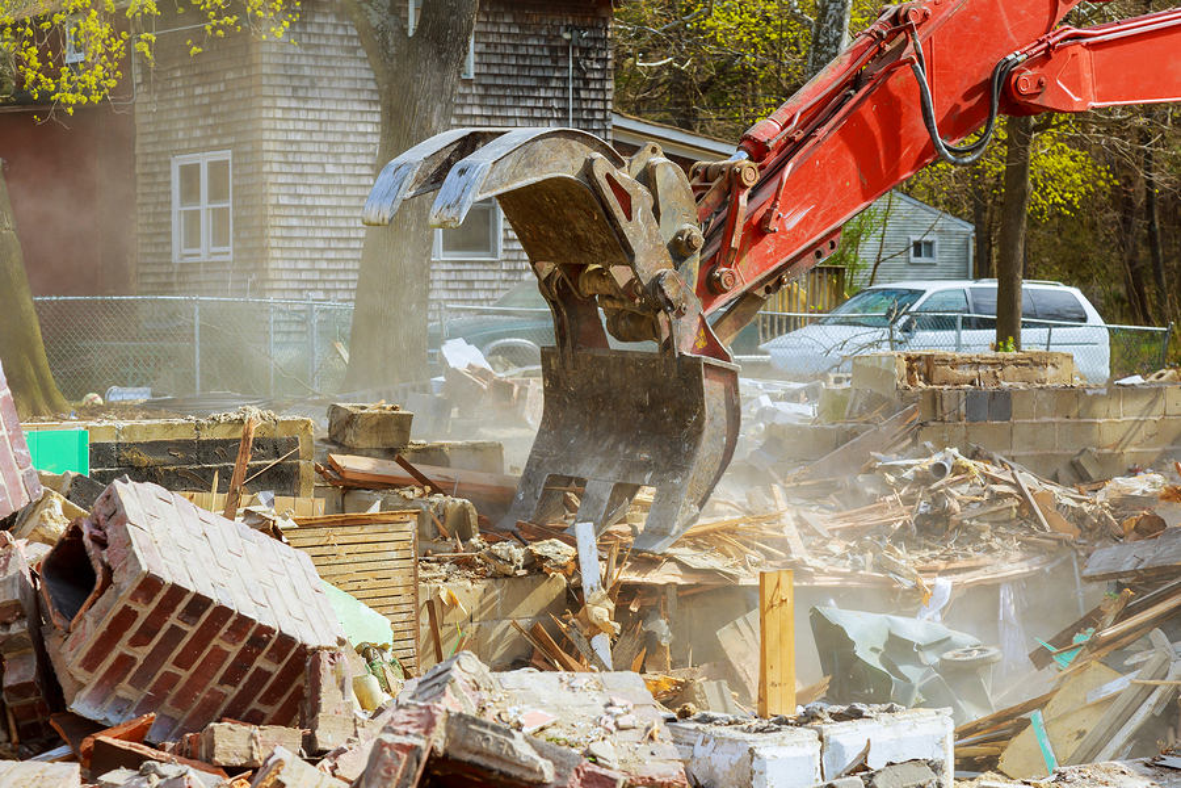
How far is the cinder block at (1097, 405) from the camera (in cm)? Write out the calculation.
Endpoints: (1077, 403), (1121, 403)
Physical size ~ 37.5 cm
Size in the image = 1121 - 1077 = 44 px
Focal length ~ 2130 px
Distance = focal length * physical size / size in the image = 2130 * 37.5 / 44 = 1815.3 cm
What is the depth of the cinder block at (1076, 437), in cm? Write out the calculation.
Endpoints: (1056, 435), (1099, 435)
Physical size ~ 36.5 cm
Size in the image = 1099 - 1056 = 43 px
Distance = focal length * physical size / size in the image = 2130 * 36.5 / 43 = 1808.0 cm
